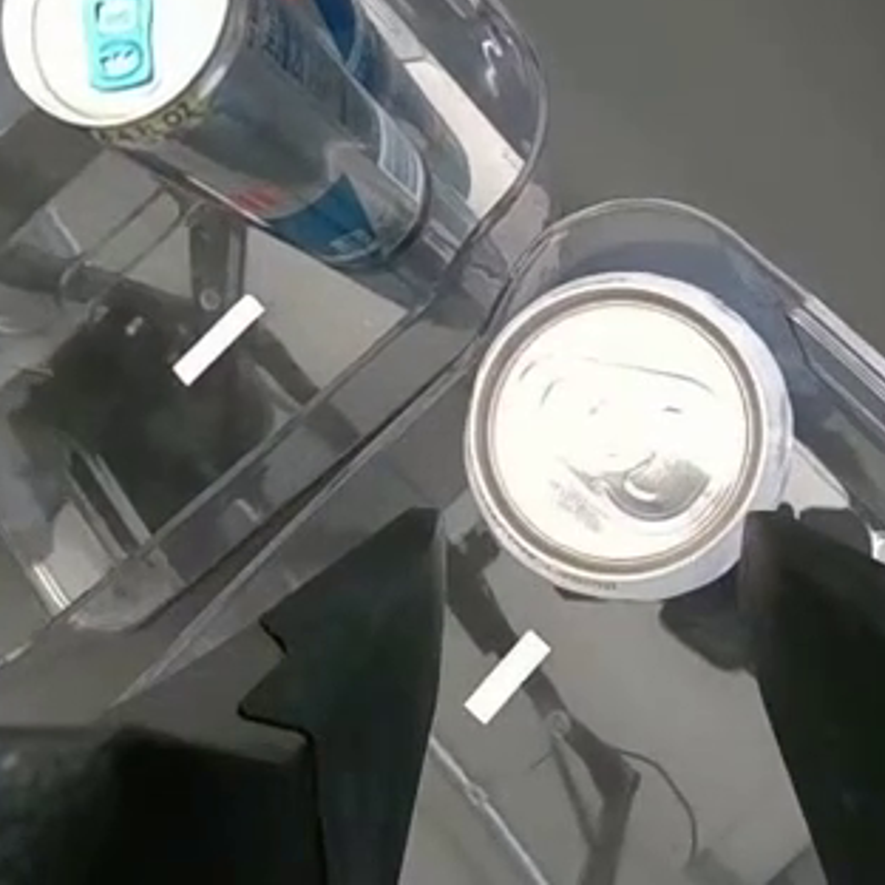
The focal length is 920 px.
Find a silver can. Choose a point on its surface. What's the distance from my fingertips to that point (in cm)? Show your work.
Where the fingertips would meet: pixel (598, 537), depth ~ 10.9 cm
Silver can: pixel (622, 435), depth ~ 16.7 cm
Forward = object depth - fingertip depth = 16.7 - 10.9 = 5.8 cm
Right of the fingertips ~ 1.0 cm
Down from the fingertips ~ -0.9 cm
Total distance = sqrt(forward**2 + right**2 + down**2) = sqrt(5.8**2 + 1.0**2 + (-0.9)**2) = 6.0 cm
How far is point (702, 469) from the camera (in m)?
0.164
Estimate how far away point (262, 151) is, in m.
0.212
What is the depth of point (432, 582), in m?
0.091
